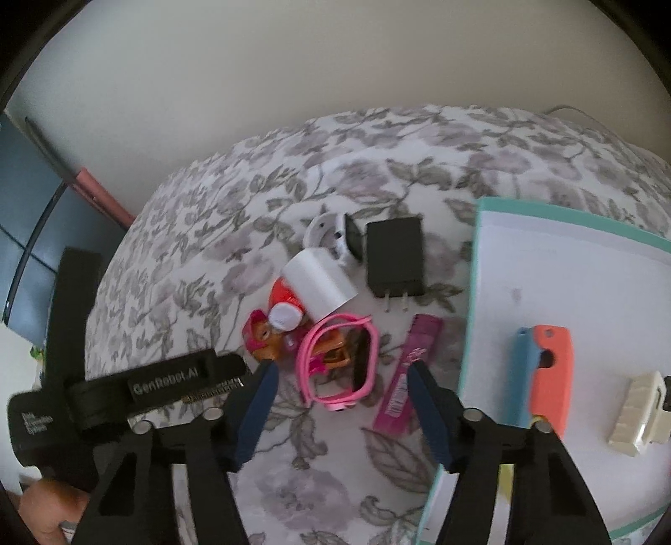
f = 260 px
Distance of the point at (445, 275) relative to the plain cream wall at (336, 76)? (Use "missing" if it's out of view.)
About 39.5cm.
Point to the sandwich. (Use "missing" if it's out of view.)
missing
